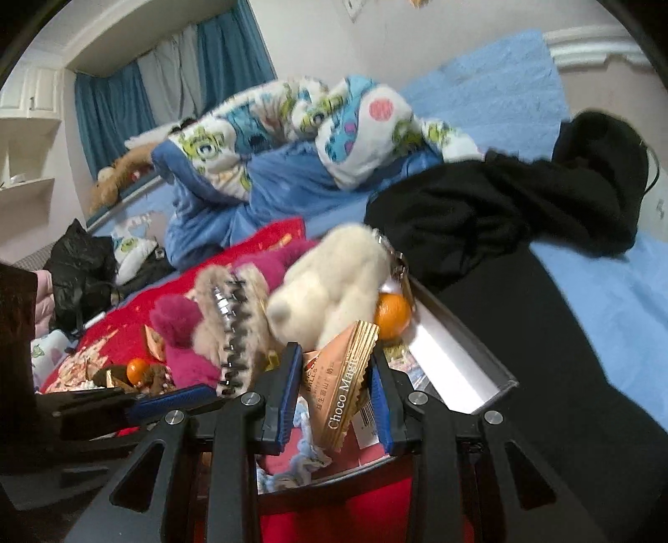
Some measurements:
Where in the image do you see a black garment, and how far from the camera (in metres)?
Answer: x=501, y=209, 0.225 m
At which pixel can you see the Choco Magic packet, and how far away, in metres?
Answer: x=342, y=376, 0.099 m
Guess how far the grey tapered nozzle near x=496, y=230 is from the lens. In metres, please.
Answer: not visible
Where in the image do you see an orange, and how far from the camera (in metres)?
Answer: x=392, y=315, 0.159 m
